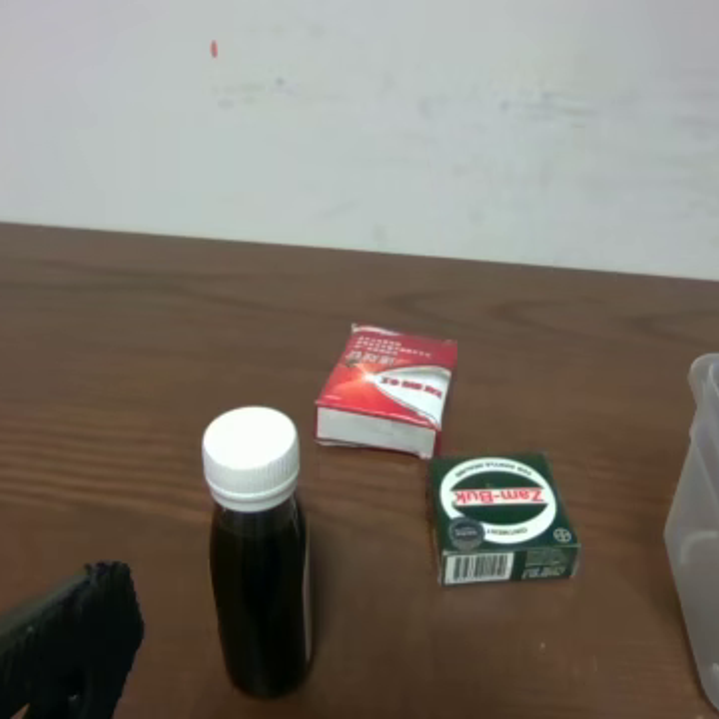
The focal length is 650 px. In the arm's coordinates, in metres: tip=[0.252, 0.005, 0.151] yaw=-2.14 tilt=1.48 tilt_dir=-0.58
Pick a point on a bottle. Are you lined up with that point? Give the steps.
Bottle: pixel (258, 548)
Spot straight below the gripper: below the picture
Offset right in the picture ≈ -0.047 m
Offset up in the picture ≈ 0.083 m
Picture right, in the arm's axes = (cos(yaw), sin(yaw)) = (cos(-2.14), sin(-2.14)) = (-0.539, -0.842)
Picture up, in the arm's axes = (-sin(yaw), cos(yaw)) = (0.842, -0.539)
Move = offset right × picture right + offset up × picture up = -0.047 × (-0.539, -0.842) + 0.083 × (0.842, -0.539) = (0.095, -0.005) m
Target = tip + move = (0.252, 0.005) + (0.095, -0.005) = (0.347, 0.000) m
Length of the move = √(0.095² + (-0.005)²) = 0.095 m
Lined up (within 0.02 m)? 0.095 ≥ 0.02, so no
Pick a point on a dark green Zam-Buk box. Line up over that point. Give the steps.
Dark green Zam-Buk box: pixel (502, 528)
Spot straight below the gripper: below the picture
Offset right in the picture ≈ 0.046 m
Offset up in the picture ≈ 0.149 m
Picture right, in the arm's axes = (cos(yaw), sin(yaw)) = (cos(-2.14), sin(-2.14)) = (-0.539, -0.842)
Picture up, in the arm's axes = (-sin(yaw), cos(yaw)) = (0.842, -0.539)
Move = offset right × picture right + offset up × picture up = 0.046 × (-0.539, -0.842) + 0.149 × (0.842, -0.539) = (0.101, -0.119) m
Target = tip + move = (0.252, 0.005) + (0.101, -0.119) = (0.353, -0.114) m
Length of the move = √(0.101² + (-0.119)²) = 0.156 m
Already lined up (within 0.02 m)? 0.156 ≥ 0.02, so no
